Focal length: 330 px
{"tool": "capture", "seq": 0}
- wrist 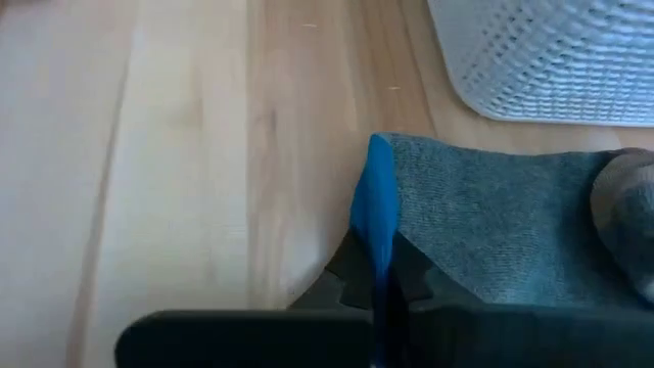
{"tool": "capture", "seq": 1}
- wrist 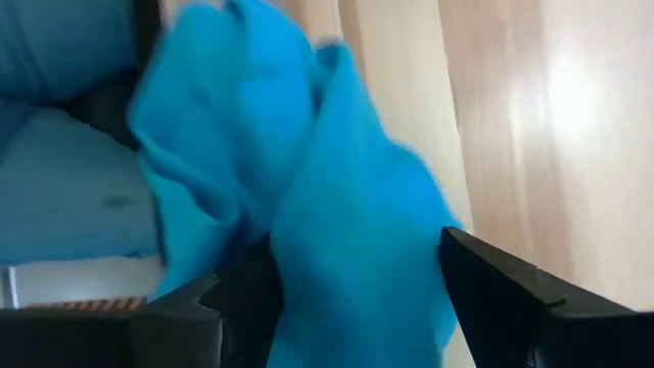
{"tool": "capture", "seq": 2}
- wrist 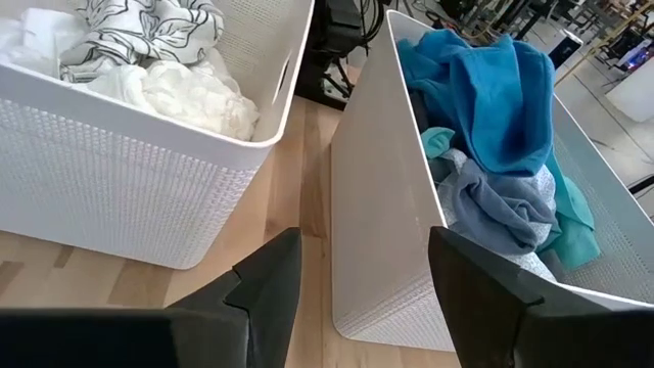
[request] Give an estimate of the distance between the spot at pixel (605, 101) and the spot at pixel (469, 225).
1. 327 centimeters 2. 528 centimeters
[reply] 2
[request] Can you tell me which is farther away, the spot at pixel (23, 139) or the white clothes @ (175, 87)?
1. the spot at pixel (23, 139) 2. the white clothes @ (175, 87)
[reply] 2
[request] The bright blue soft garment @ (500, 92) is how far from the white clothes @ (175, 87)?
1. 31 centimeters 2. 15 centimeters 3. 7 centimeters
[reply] 1
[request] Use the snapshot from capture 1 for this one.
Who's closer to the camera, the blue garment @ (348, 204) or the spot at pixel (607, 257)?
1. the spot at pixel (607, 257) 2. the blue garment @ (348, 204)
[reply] 2
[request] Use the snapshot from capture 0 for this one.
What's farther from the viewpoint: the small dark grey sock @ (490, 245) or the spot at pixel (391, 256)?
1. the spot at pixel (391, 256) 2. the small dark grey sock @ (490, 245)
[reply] 2
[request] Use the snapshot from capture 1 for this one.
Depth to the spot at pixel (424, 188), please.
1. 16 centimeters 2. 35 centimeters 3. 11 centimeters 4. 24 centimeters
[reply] 3
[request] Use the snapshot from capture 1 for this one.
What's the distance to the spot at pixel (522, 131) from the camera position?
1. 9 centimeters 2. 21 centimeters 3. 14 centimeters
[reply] 3
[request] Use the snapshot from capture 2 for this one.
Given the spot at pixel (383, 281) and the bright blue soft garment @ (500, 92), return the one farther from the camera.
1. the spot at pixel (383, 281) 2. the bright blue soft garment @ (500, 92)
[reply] 2
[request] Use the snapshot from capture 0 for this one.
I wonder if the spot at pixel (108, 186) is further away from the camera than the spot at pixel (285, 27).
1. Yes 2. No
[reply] 2
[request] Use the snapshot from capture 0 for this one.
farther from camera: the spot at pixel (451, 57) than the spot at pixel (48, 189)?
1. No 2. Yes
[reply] 2
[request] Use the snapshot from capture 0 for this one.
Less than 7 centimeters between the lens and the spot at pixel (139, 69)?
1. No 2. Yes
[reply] 1
